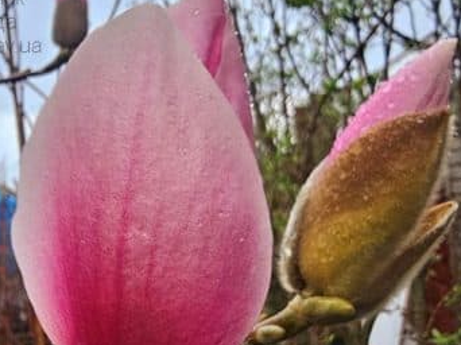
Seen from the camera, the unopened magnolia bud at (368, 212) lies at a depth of 21 centimeters.
